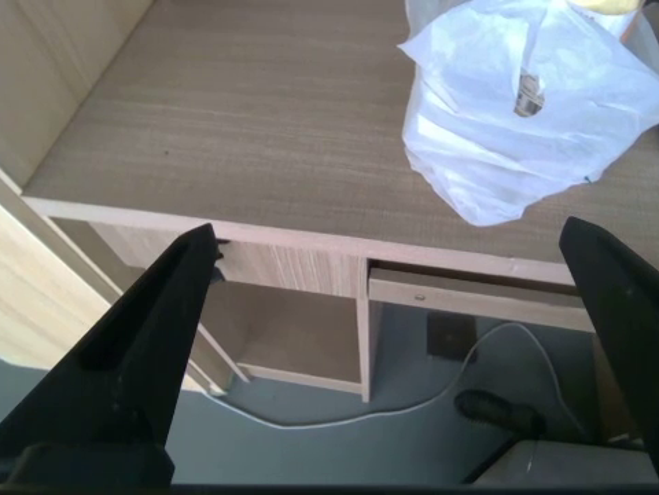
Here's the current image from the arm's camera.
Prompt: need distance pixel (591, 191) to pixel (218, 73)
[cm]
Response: Roughly 39.7 centimeters.

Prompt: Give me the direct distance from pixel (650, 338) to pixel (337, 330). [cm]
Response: They're about 88.4 centimeters apart.

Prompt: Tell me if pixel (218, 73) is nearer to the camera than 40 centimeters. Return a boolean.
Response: False

